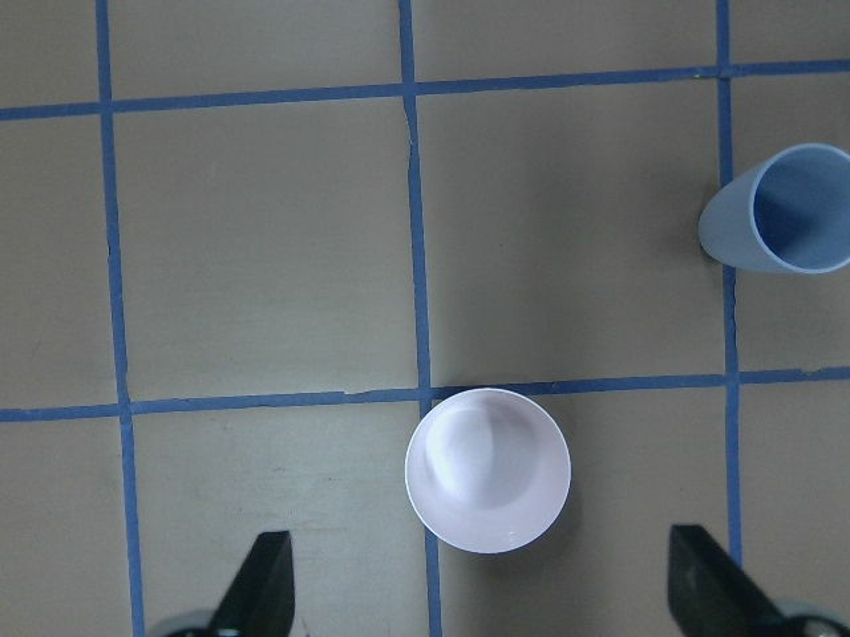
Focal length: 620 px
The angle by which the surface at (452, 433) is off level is 6°.
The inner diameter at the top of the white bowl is 11.2 cm.
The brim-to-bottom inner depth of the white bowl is 4.1 cm.
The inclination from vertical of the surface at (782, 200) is 11°.
